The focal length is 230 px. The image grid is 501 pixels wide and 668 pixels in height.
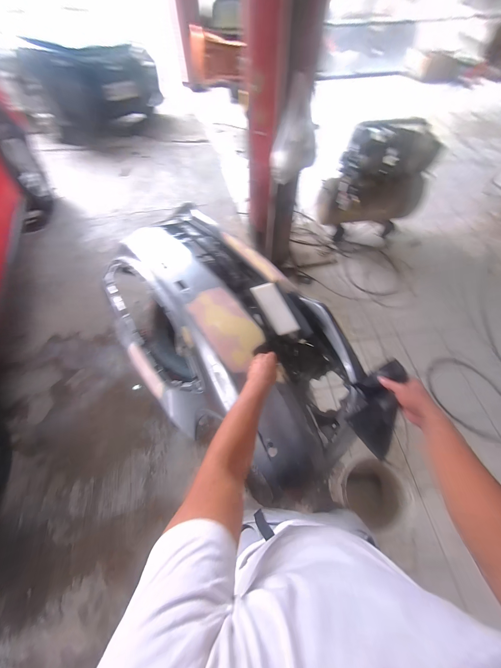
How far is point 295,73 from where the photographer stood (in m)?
1.044

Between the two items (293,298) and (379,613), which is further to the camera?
(293,298)

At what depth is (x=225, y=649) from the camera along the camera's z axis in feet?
0.532

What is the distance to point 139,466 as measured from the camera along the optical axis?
1413 mm

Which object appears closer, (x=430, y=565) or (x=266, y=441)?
(x=266, y=441)

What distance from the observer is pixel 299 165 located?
54.94 inches

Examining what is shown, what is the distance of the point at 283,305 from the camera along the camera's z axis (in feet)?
2.551

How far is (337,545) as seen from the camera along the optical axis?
1.095 ft

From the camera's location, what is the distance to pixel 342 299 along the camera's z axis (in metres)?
1.911

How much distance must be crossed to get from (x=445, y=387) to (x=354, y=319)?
30.63 inches

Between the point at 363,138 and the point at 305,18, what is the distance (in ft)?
4.080

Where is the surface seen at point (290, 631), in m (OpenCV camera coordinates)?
(0.031, 0.228, 0.178)

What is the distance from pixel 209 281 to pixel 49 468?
64.13 inches

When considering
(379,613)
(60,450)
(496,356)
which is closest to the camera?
(379,613)

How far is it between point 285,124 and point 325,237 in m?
1.380

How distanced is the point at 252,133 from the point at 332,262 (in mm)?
1256

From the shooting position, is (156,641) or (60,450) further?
(60,450)

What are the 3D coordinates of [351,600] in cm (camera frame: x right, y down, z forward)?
(9.6, 25.3, 22.1)

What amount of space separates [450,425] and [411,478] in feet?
4.420

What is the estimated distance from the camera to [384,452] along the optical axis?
0.574 metres

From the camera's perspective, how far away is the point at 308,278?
2.245m

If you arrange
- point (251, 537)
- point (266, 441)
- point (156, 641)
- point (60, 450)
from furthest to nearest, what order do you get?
point (60, 450) > point (266, 441) > point (251, 537) > point (156, 641)

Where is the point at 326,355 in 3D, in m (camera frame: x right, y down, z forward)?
(0.256, 0.071, 0.784)
